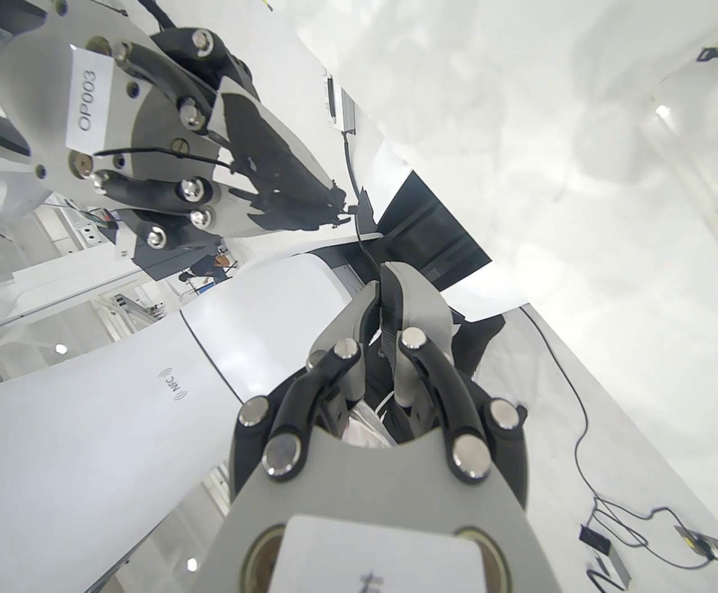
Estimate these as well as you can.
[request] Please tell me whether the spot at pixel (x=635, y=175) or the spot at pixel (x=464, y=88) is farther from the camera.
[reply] The farther one is the spot at pixel (x=464, y=88).
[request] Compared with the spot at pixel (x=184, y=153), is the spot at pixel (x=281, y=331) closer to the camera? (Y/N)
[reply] N.
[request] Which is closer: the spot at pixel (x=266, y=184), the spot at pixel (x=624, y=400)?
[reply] It's the spot at pixel (x=266, y=184).
